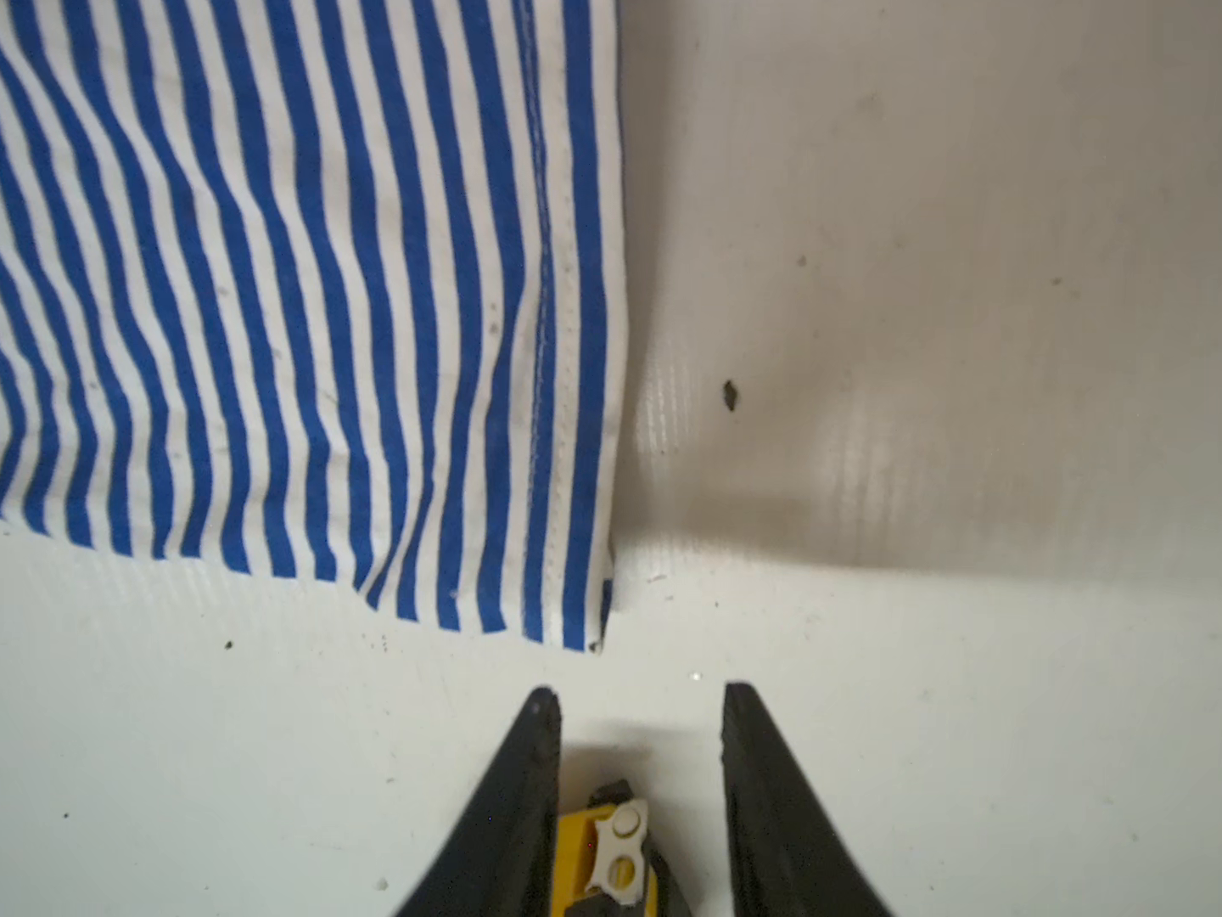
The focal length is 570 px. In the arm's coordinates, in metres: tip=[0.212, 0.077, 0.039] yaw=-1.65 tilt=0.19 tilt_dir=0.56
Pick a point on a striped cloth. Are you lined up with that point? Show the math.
Striped cloth: at (215, 282)
Where the gripper would land: (647, 596)
Gap right in the image ≈ -0.082 m
Gap up in the image ≈ 0.064 m
Image right, in the arm's axes = (cos(yaw), sin(yaw)) = (cos(-1.65), sin(-1.65)) = (-0.079, -0.997)
Image up, in the arm's axes = (-sin(yaw), cos(yaw)) = (0.997, -0.079)
Move = gap right * image right + gap up * image up = -0.082 * (-0.079, -0.997) + 0.064 * (0.997, -0.079) = (0.070, 0.077) m
Target = tip + move = (0.212, 0.077) + (0.070, 0.077) = (0.282, 0.154) m
Length of the move = sqrt(0.070^2 + 0.077^2) = 0.104 m
Lined up (within 0.02 m)? 0.104 >= 0.02, so no
